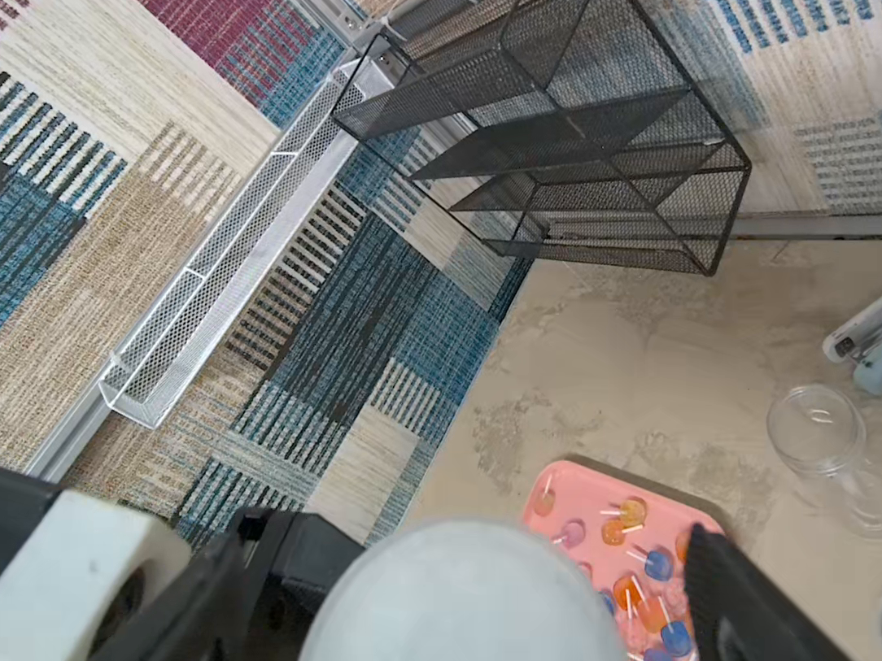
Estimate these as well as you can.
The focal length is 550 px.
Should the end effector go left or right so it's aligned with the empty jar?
Right.
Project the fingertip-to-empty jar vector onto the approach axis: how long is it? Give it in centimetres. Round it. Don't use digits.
Nineteen centimetres.
